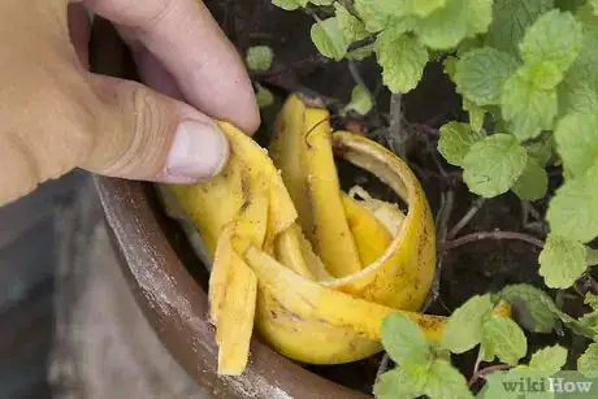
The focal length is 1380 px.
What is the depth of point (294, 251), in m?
0.349
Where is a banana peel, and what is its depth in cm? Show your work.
Position in the image: (310, 243)
Endpoints: (219, 121), (380, 350)
Size in pixels = √((380 - 219)² + (350 - 121)²) = 280 px
True size ≈ 7.1 cm
Depth = focal length · true size / size in pixels = 1380 · 7.1 / 280 = 35.0 cm
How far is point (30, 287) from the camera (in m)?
0.462
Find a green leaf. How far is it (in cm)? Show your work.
Position in the image: (528, 107)
Endpoints: (510, 78), (542, 129)
Size in pixels = √((542 - 510)² + (129 - 78)²) = 60 px
True size ≈ 1.3 cm
Depth = focal length · true size / size in pixels = 1380 · 1.3 / 60 = 29.9 cm
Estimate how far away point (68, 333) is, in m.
0.457
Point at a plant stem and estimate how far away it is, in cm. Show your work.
Position in the image: (493, 237)
Endpoints: (445, 243), (540, 239)
Size in pixels = √((540 - 445)² + (243 - 239)²) = 95 px
True size ≈ 2.6 cm
Depth = focal length · true size / size in pixels = 1380 · 2.6 / 95 = 37.8 cm
